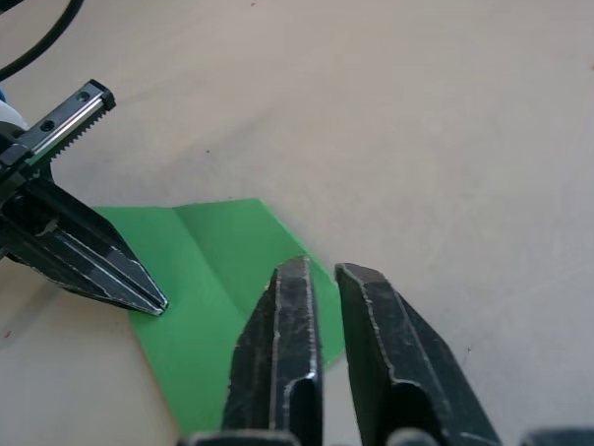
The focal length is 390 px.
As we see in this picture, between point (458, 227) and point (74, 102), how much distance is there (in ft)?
0.522

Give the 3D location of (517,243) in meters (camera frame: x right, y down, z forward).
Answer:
(0.077, 0.007, 0.132)

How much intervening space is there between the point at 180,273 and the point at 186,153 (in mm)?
73

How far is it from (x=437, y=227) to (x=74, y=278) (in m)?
0.139

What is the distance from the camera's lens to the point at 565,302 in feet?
0.385

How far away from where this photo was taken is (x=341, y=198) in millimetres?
164

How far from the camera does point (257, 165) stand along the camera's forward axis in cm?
18.8

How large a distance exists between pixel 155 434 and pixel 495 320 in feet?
0.390

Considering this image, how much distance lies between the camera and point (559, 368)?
108 millimetres

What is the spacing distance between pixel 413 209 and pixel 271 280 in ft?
0.282

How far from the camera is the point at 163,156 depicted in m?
0.210

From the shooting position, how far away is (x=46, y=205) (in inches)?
6.10

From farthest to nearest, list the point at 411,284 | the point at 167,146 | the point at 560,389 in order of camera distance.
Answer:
1. the point at 167,146
2. the point at 411,284
3. the point at 560,389

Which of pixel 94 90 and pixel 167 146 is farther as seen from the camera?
pixel 167 146

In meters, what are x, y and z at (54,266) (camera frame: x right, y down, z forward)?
(-0.094, 0.017, 0.147)

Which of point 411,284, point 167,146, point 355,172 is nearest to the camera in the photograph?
point 411,284

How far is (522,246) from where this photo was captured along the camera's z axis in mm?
131

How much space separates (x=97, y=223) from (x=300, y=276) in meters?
0.113

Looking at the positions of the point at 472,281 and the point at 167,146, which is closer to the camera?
the point at 472,281

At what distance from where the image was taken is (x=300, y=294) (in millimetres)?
76

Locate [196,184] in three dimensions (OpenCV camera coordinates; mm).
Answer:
(-50, -19, 191)

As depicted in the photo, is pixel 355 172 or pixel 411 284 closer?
pixel 411 284

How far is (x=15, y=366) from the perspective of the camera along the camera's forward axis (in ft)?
0.531
